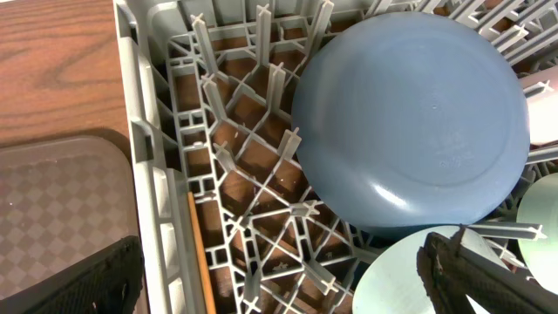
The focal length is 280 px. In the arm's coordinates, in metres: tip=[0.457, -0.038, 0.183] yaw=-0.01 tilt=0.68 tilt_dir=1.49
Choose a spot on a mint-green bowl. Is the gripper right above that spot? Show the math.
Mint-green bowl: at (401, 279)
Spot straight below the gripper: (265, 240)
Error right in the picture ≈ 0.088 m
Error up in the picture ≈ -0.021 m
Picture right, in the arm's axes = (cos(yaw), sin(yaw)) = (cos(-0.01), sin(-0.01)) = (1.000, -0.010)
Picture up, in the arm's axes = (-sin(yaw), cos(yaw)) = (0.010, 1.000)
Move = error right × picture right + error up × picture up = 0.088 × (1.000, -0.010) + (-0.021) × (0.010, 1.000) = (0.088, -0.022) m
New position = tip + move = (0.457, -0.038) + (0.088, -0.022) = (0.545, -0.060) m
Length of the move = √(0.088² + (-0.022)²) = 0.091 m
Lined up (within 0.02 m)? 0.091 ≥ 0.02, so no
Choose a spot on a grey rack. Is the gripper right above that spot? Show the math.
Grey rack: at (144, 157)
Spot straight below the gripper: (265, 240)
Error right in the picture ≈ -0.087 m
Error up in the picture ≈ 0.057 m
Picture right, in the arm's axes = (cos(yaw), sin(yaw)) = (cos(-0.01), sin(-0.01)) = (1.000, -0.010)
Picture up, in the arm's axes = (-sin(yaw), cos(yaw)) = (0.010, 1.000)
Move = error right × picture right + error up × picture up = -0.087 × (1.000, -0.010) + 0.057 × (0.010, 1.000) = (-0.086, 0.058) m
New position = tip + move = (0.457, -0.038) + (-0.086, 0.058) = (0.371, 0.020) m
Length of the move = √((-0.086)² + 0.058²) = 0.104 m
Lined up (within 0.02 m)? 0.104 ≥ 0.02, so no
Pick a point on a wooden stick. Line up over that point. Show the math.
Wooden stick: at (199, 254)
Spot straight below the gripper: (265, 240)
Error right in the picture ≈ -0.059 m
Error up in the picture ≈ -0.013 m
Picture right, in the arm's axes = (cos(yaw), sin(yaw)) = (cos(-0.01), sin(-0.01)) = (1.000, -0.010)
Picture up, in the arm's axes = (-sin(yaw), cos(yaw)) = (0.010, 1.000)
Move = error right × picture right + error up × picture up = -0.059 × (1.000, -0.010) + (-0.013) × (0.010, 1.000) = (-0.059, -0.012) m
New position = tip + move = (0.457, -0.038) + (-0.059, -0.012) = (0.398, -0.050) m
Length of the move = √((-0.059)² + (-0.012)²) = 0.060 m
Lined up to begin with (within 0.02 m)? 0.060 ≥ 0.02, so no
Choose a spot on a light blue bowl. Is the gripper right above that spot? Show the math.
Light blue bowl: at (410, 114)
Spot straight below the gripper: (265, 240)
Error right in the picture ≈ 0.100 m
Error up in the picture ≈ 0.090 m
Picture right, in the arm's axes = (cos(yaw), sin(yaw)) = (cos(-0.01), sin(-0.01)) = (1.000, -0.010)
Picture up, in the arm's axes = (-sin(yaw), cos(yaw)) = (0.010, 1.000)
Move = error right × picture right + error up × picture up = 0.100 × (1.000, -0.010) + 0.090 × (0.010, 1.000) = (0.101, 0.089) m
New position = tip + move = (0.457, -0.038) + (0.101, 0.089) = (0.558, 0.051) m
Length of the move = √(0.101² + 0.089²) = 0.135 m
Lined up (within 0.02 m)? 0.135 ≥ 0.02, so no
